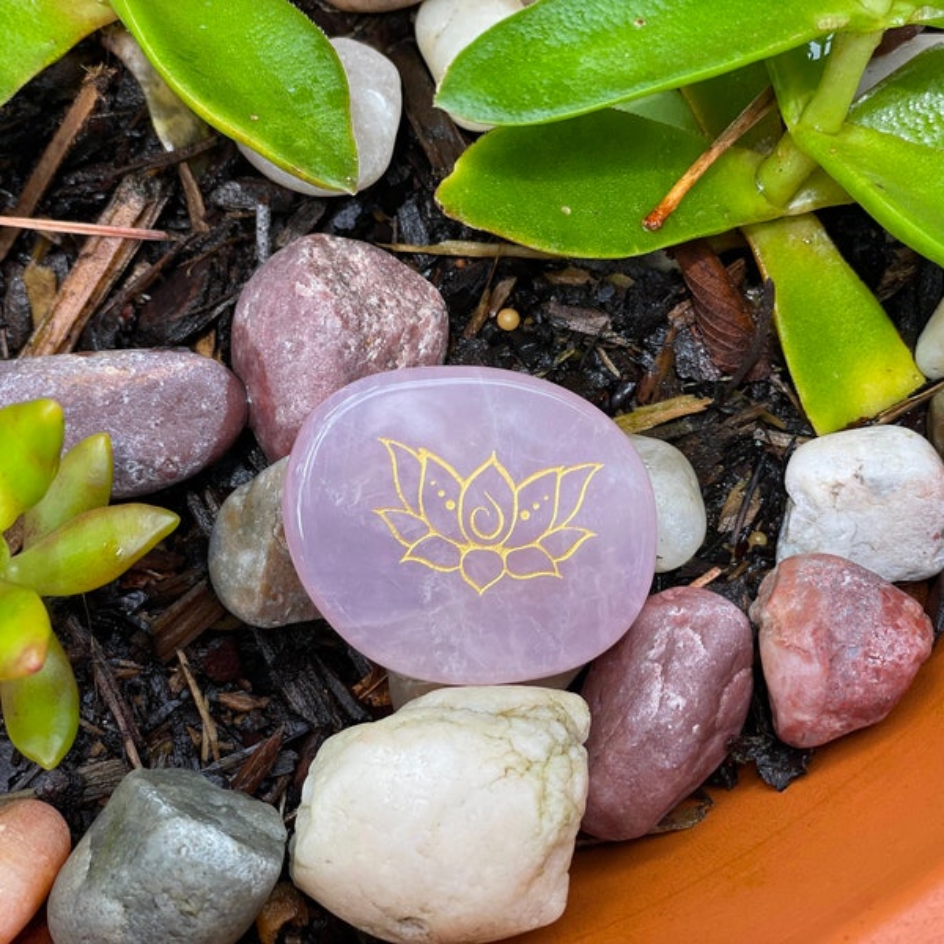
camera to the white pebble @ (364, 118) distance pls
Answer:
about 23.5 cm
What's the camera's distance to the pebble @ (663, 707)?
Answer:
about 21.2 cm
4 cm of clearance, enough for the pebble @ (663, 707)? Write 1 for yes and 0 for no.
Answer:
1
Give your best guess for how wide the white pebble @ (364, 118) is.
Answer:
about 2.0 cm
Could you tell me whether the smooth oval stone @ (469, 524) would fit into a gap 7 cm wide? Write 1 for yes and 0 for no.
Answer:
1
